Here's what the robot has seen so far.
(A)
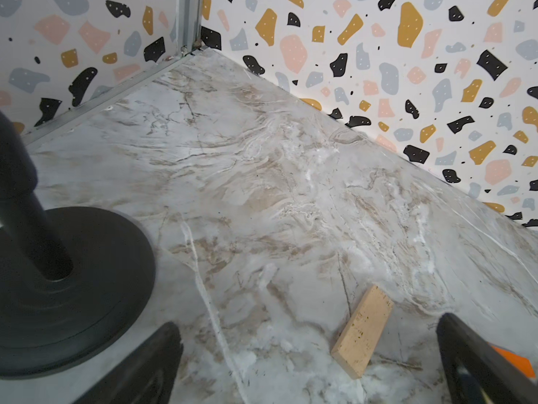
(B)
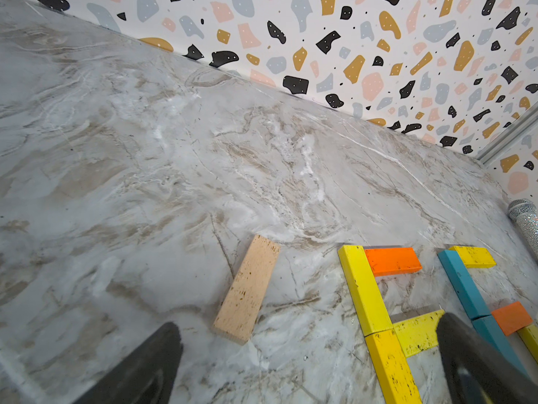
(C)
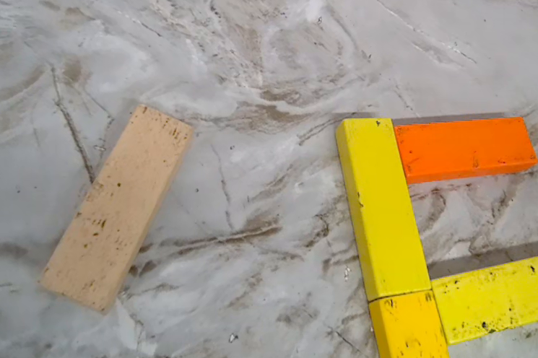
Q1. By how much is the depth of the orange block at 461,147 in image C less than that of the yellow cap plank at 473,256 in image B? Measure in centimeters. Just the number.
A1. 11.5

